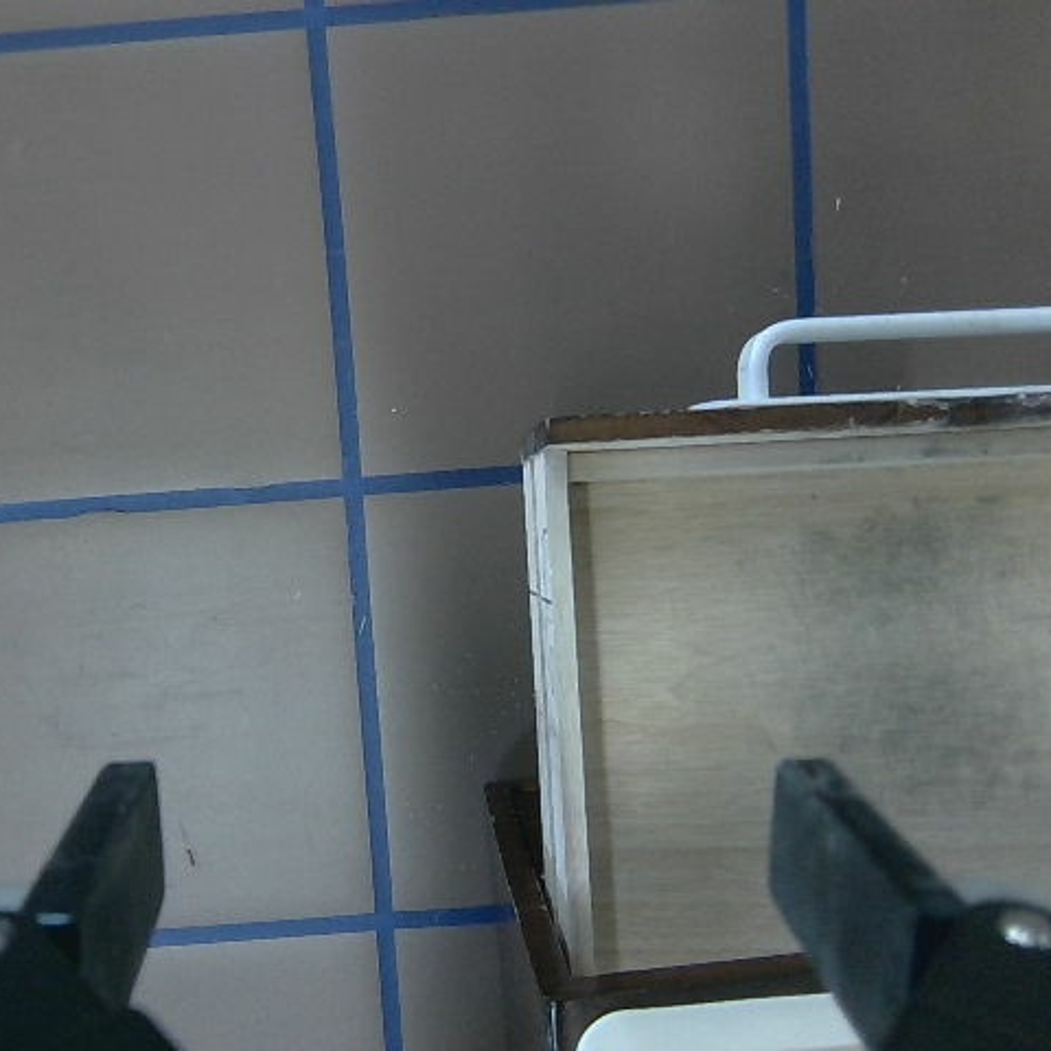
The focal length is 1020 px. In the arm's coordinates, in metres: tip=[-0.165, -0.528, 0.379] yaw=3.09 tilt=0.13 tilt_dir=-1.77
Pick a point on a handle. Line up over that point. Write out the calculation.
Handle: pixel (1023, 318)
Where the gripper would land: (418, 540)
Offset right in the image ≈ 0.224 m
Offset up in the image ≈ 0.094 m
Image right, in the arm's axes = (cos(yaw), sin(yaw)) = (cos(3.09), sin(3.09)) = (-0.999, 0.052)
Image up, in the arm's axes = (-sin(yaw), cos(yaw)) = (-0.052, -0.999)
Move = offset right × image right + offset up × image up = 0.224 × (-0.999, 0.052) + 0.094 × (-0.052, -0.999) = (-0.229, -0.082) m
New position = tip + move = (-0.165, -0.528) + (-0.229, -0.082) = (-0.394, -0.610) m
Distance to move = √((-0.229)² + (-0.082)²) = 0.243 m
Lined up to begin with (within 0.02 m)? 0.243 ≥ 0.02, so no
